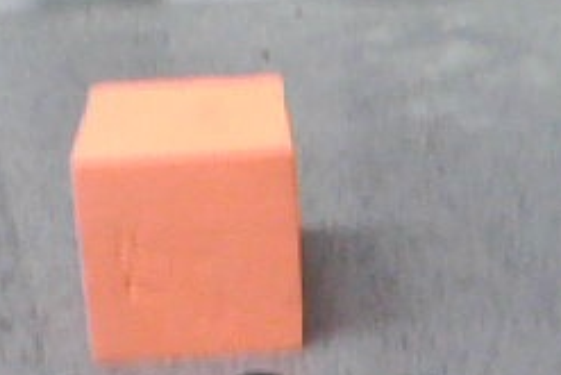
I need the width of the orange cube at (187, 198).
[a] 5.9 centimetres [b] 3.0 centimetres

a

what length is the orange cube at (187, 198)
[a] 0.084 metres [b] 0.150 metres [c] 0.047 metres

a

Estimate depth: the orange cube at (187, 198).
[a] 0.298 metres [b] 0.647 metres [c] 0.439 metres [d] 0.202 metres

a

